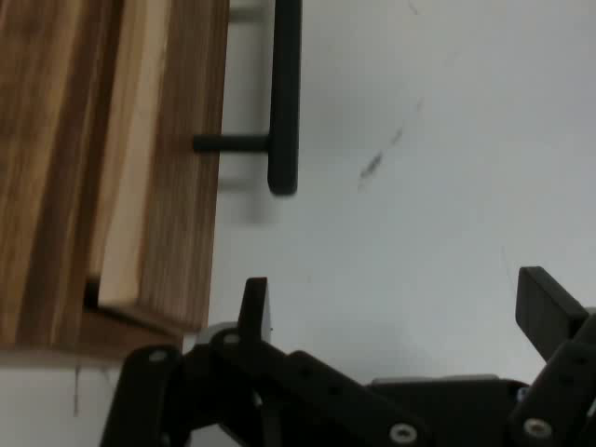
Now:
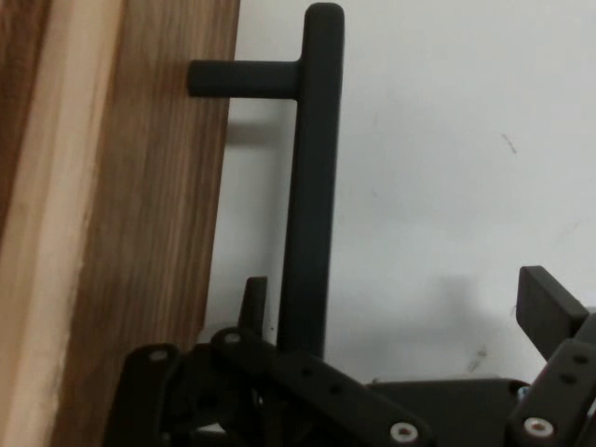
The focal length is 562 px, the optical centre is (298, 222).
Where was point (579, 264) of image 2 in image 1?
[456, 83]
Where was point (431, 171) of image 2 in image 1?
[365, 36]
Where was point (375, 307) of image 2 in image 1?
[332, 116]
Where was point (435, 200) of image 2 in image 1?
[368, 53]
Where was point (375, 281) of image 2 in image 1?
[332, 101]
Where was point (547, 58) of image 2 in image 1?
out of view
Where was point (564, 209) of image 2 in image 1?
[447, 53]
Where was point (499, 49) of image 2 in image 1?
out of view
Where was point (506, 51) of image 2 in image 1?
out of view
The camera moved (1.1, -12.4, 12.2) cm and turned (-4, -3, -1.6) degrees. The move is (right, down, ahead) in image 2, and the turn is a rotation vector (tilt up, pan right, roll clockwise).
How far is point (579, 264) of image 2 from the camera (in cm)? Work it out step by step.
Match in image 1: (456, 83)
Lens distortion: small
With the camera's turn undone = (456, 83) rotated by (4, 3, 1.6) degrees = (496, 43)
Shift in y = 43 - 264 = -221 px
Pixels from centre = 43 - 222 = -179 px
Depth = (focal length * move down - pixels from centre * move ahead) / shift = (562 * (-12.4) - (-179) * 12.2) / (-221) = (-6968.8 - (-2183.8)) / (-221) = -4785 / (-221) = 21.7 cm
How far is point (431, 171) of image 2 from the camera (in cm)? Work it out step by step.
Match in image 1: (365, 36)
Lens distortion: small
With the camera's turn undone = (365, 36) rotated by (4, 3, 1.6) degrees = (403, -8)
Shift in y = -8 - 171 = -179 px
Pixels from centre = -8 - 222 = -230 px
Depth = (focal length * move down - pixels from centre * move ahead) / shift = (562 * (-12.4) - (-230) * 12.2) / (-179) = (-6968.8 - (-2806)) / (-179) = -4162.8 / (-179) = 23.3 cm
